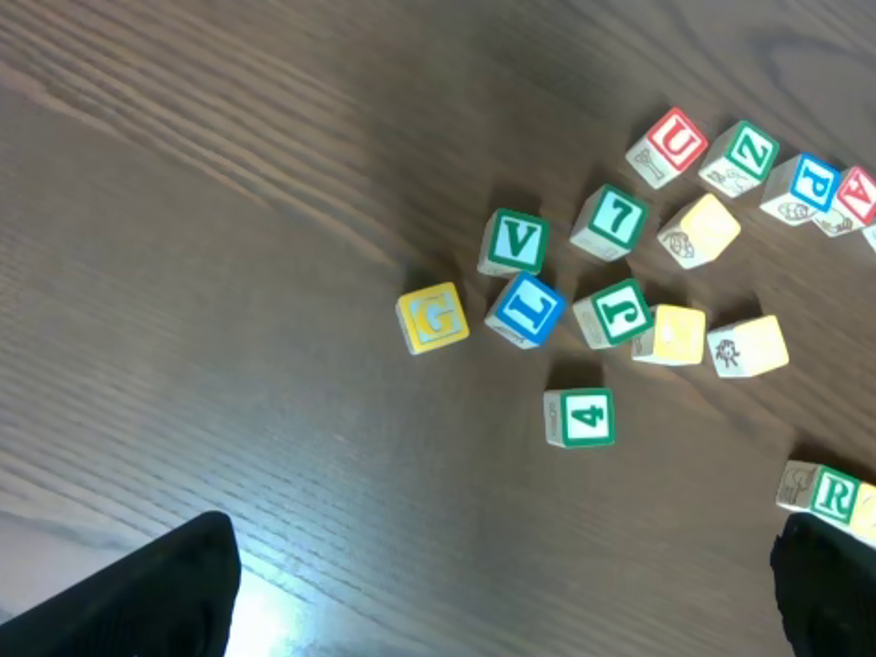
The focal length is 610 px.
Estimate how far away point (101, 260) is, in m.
0.31
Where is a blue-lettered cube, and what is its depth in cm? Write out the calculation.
Location: (524, 316)
Opposite edges: (509, 338), (545, 284)
Size in the image = √((545 − 509)² + (338 − 284)²) = 65 px
Actual size ≈ 3.5 cm
Distance from the camera = focal length × actual size ÷ size in the image = 610 × 3.5 ÷ 65 = 32.8 cm
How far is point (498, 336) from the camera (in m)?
0.35
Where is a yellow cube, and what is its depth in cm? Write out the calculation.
Location: (669, 344)
Opposite edges: (665, 364), (673, 308)
Size in the image = √((673 − 665)² + (364 − 308)²) = 57 px
Actual size ≈ 3.3 cm
Distance from the camera = focal length × actual size ÷ size in the image = 610 × 3.3 ÷ 57 = 35.3 cm
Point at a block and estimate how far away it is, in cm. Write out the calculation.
Location: (702, 231)
Opposite edges: (674, 258), (724, 208)
Size in the image = √((724 − 674)² + (258 − 208)²) = 71 px
Actual size ≈ 4.0 cm
Distance from the camera = focal length × actual size ÷ size in the image = 610 × 4.0 ÷ 71 = 34.4 cm
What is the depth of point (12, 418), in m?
0.29
